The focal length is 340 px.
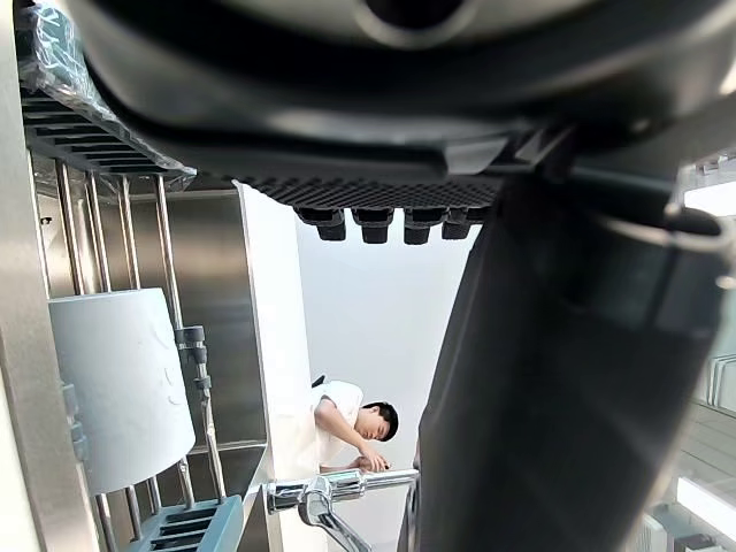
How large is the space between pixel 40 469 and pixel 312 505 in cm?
38.5

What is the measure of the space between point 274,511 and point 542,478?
21.37 inches

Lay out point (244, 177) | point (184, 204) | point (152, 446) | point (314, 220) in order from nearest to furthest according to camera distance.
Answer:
point (244, 177) → point (314, 220) → point (152, 446) → point (184, 204)

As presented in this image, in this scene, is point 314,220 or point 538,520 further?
point 314,220

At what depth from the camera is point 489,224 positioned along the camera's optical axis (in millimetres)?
59

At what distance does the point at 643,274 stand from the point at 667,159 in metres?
0.017

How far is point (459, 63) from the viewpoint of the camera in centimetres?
3.9

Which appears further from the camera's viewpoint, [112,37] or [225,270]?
[225,270]

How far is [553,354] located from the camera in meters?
0.050

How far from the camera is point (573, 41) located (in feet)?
0.120

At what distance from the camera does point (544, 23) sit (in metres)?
0.037

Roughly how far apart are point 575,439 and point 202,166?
0.233 ft

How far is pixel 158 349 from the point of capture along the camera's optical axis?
0.875 feet

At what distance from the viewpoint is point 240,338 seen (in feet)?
1.691

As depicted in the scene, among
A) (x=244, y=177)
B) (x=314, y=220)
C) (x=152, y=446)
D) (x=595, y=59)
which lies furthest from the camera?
(x=152, y=446)

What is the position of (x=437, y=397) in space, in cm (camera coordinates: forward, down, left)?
(7.2, 2.2, -1.1)

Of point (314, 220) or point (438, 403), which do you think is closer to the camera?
point (438, 403)

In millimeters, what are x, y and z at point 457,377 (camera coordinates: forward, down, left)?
(63, 15, -14)

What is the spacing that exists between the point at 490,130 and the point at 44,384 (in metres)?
0.224

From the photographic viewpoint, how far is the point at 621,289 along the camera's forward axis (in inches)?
1.77

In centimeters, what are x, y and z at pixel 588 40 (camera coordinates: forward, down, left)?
(3.6, -2.7, -2.2)

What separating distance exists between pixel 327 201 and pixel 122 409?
253mm

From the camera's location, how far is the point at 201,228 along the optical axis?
0.491 m
